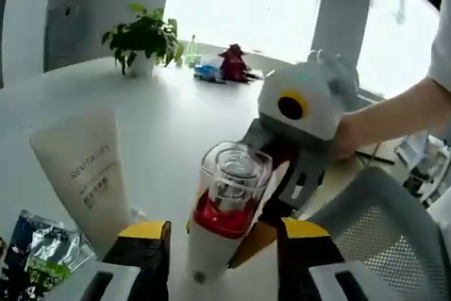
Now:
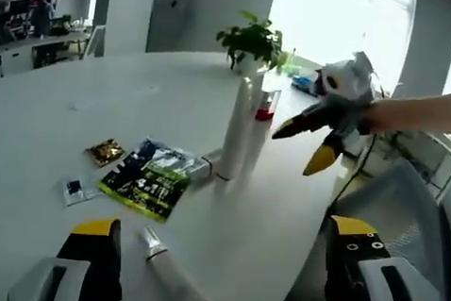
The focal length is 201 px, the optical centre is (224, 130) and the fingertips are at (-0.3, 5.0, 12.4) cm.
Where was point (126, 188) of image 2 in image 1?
out of view
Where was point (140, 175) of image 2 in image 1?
[27, 281]
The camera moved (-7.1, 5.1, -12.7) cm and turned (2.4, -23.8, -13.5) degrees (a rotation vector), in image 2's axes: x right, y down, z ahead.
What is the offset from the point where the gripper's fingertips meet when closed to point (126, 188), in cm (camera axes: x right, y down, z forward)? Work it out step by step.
Same point in image 1: out of view, so can't triangulate
Depth: about 26.5 cm
Right of the camera: about -14.5 cm
Down from the camera: about 8.6 cm
From the fingertips = (right, down, depth) - fingertips = (-14.5, 8.6, 26.5) - (-0.3, 5.0, 12.4) = (-14.2, 3.6, 14.1) cm
Would the fingertips close on that exact spot? no
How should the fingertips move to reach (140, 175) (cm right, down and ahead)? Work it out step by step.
Same point in image 1: (27, 281)
Lens distortion: too large to triangulate
Depth: about 29.2 cm
Right of the camera: about -13.3 cm
Down from the camera: about 7.2 cm
From the fingertips = (right, down, depth) - fingertips = (-13.3, 7.2, 29.2) - (-0.3, 5.0, 12.4) = (-13.0, 2.2, 16.8) cm
Would the fingertips close on that exact spot? no
